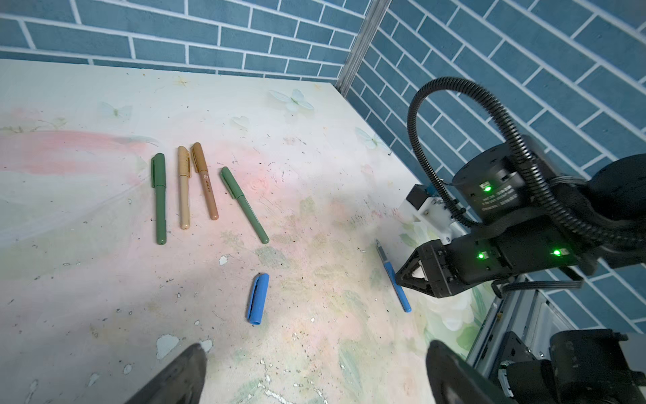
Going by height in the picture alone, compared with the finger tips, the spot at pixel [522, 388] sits lower.
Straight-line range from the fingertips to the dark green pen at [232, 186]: 31cm.
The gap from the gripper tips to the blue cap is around 21cm.
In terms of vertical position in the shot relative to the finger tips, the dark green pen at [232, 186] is further up.
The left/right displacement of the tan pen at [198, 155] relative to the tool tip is 18cm to the left.
